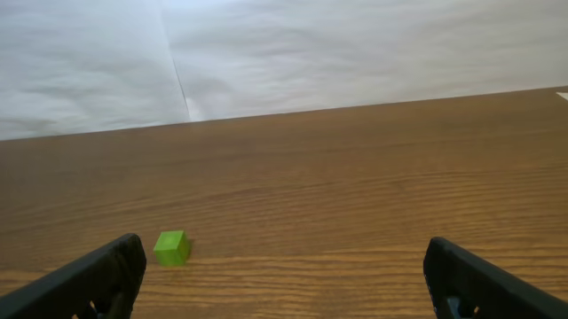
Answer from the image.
Let me know whether the surface at (355,181) is farther from the camera than 0.3 m. Return JSON.

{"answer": true}

How much distance separates the camera from the pale wall seen at (356,53) in m? Return JSON.

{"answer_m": 0.576}

How far away does the green cube seen at (171,246) sit from the point where this was shot in m? Return JSON.

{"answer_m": 0.315}

Camera distance of the surface at (73,78) in m? Return JSON.

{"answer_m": 0.614}

Which one is closer to the lens, the surface at (536,235) or the surface at (344,85), in this image? Return JSON.

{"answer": "surface at (536,235)"}

how far the pale wall seen at (356,53) from the green cube seen at (171,246)
Use m. Return JSON.

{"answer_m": 0.484}

0.8 m: is the surface at (363,93) farther than that from the camera? Return JSON.

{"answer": false}

distance the surface at (363,93) and the surface at (355,181)
Use m. Return JSON.

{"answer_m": 0.282}

